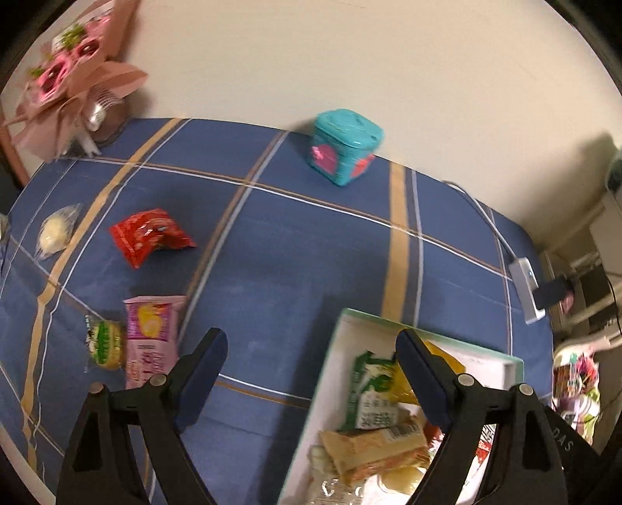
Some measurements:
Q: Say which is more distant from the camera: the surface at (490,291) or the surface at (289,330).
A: The surface at (490,291), it's more distant.
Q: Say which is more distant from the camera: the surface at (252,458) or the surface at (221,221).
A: The surface at (221,221), it's more distant.
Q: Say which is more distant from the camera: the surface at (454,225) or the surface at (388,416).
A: The surface at (454,225), it's more distant.
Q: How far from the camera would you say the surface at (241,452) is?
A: The surface at (241,452) sits about 15.8 centimeters away.
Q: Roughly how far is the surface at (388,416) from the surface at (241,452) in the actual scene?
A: Around 13.5 centimeters.
